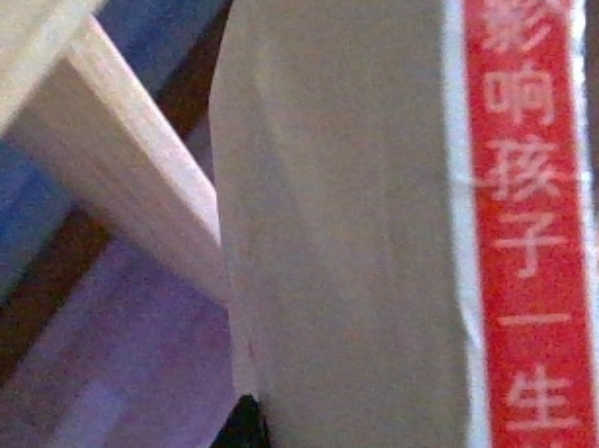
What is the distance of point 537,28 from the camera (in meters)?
0.058

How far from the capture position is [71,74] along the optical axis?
285 mm

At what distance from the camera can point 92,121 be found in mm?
344

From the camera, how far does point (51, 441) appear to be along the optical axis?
0.810 metres

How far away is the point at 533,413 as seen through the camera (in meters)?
0.053

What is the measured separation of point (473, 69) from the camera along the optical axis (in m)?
0.057

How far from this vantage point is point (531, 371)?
0.177 feet

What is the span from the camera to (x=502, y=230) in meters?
0.055

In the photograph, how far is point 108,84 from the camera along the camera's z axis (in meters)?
0.291
